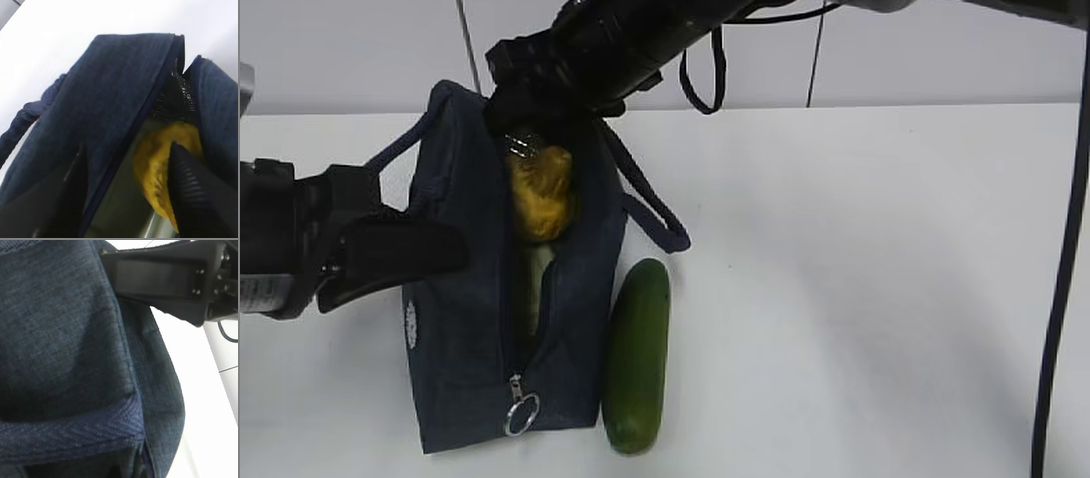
pixel [170, 16] vs pixel [72, 27] nearer camera ... pixel [170, 16]
pixel [67, 27] distance from lens ... 45.6 cm
pixel [197, 216] depth (from camera) ... 7.9 cm
farthest of pixel [22, 62] and pixel [221, 210] ... pixel [22, 62]
pixel [222, 202] camera depth ... 7.3 cm
dist pixel [222, 202] to pixel [221, 210] ... 0.6 cm
